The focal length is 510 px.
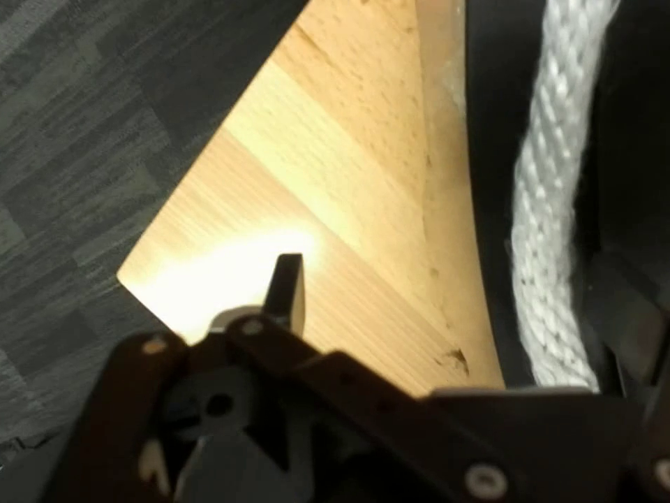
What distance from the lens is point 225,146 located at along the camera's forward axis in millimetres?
262

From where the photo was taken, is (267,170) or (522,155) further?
(267,170)

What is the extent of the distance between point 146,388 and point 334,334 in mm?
189

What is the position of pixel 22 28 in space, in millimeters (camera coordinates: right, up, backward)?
(-771, 552, -1313)

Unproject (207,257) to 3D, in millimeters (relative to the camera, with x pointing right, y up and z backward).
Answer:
(-70, -3, -286)

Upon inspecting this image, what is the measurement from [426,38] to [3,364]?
198.5 centimetres

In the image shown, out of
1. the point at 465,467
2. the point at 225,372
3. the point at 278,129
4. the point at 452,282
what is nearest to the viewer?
the point at 465,467

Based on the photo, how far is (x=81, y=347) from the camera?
1605 mm

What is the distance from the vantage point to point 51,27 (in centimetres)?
128.4

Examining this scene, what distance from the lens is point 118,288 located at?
148.1 centimetres

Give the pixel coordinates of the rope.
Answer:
[551,175]

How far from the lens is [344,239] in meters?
0.259

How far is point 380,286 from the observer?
0.856ft

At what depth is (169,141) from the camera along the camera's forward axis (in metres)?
1.273

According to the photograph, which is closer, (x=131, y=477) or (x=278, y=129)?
(x=131, y=477)

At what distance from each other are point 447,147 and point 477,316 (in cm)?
6.2

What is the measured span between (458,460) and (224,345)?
0.201ft

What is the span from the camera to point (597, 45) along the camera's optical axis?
140 millimetres
